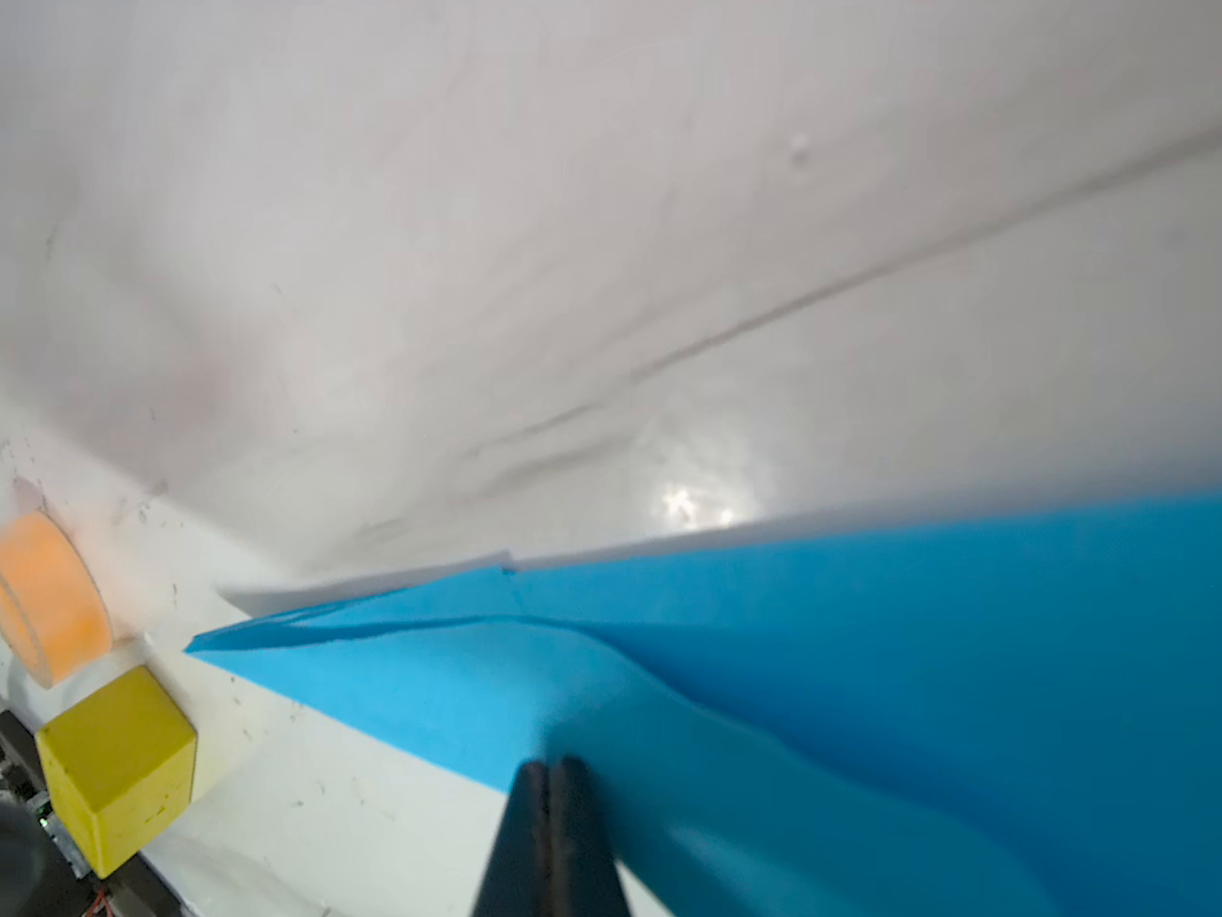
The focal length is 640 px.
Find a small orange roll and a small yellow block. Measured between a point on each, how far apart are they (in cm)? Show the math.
Small orange roll: at (27, 569), depth ≈ 19.2 cm
Small yellow block: at (116, 750), depth ≈ 18.2 cm
Difference in the image plane ≈ 5.7 cm
Depth difference = 19.2 − 18.2 = 1.0 cm
Straight-line distance = √(difference in the image plane² + depth difference²) = √(5.7² + 1.0²) = 5.8 cm
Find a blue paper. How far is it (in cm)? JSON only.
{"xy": [1160, 706], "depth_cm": 4.8}
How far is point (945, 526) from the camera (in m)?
0.053
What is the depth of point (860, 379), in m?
0.053
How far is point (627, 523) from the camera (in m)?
0.073
